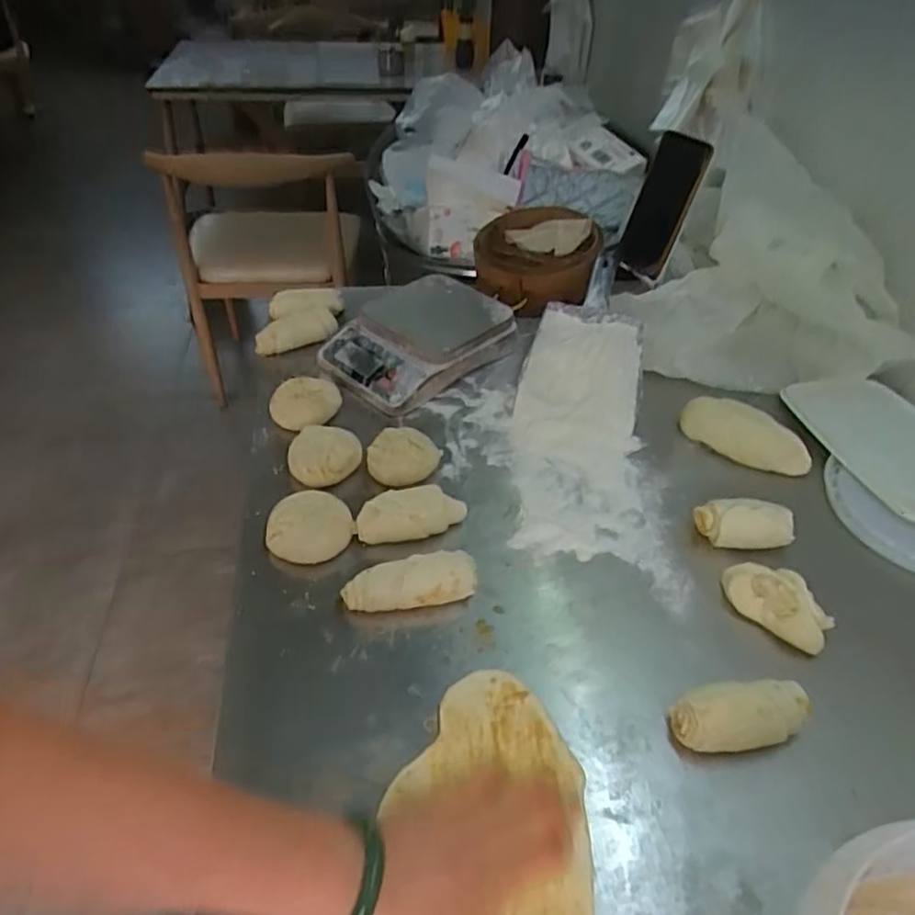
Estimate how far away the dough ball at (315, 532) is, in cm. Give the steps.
Edges: (266, 527), (355, 527)
Physical span: about 8.2 cm
Apparent span = 355 - 266 = 89 px
Focal length: about 670 px
Depth = focal length * physical span / apparent span = 670 * 8.2 / 89 = 61.7 cm
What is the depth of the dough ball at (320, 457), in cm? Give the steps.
Edges: (287, 457), (362, 457)
Physical span: about 7.7 cm
Apparent span = 362 - 287 = 75 px
Depth = focal length * physical span / apparent span = 670 * 7.7 / 75 = 68.8 cm
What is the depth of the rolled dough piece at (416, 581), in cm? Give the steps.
Edges: (340, 593), (476, 572)
Physical span: about 11.5 cm
Apparent span = sqrt((476 - 340)^2 + (593 - 572)^2) = 138 px
Depth = focal length * physical span / apparent span = 670 * 11.5 / 138 = 55.8 cm
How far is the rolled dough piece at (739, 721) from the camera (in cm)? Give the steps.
Edges: (668, 719), (811, 710)
Physical span: about 10.4 cm
Apparent span = sqrt((811 - 668)^2 + (719 - 710)^2) = 143 px
Depth = focal length * physical span / apparent span = 670 * 10.4 / 143 = 48.7 cm
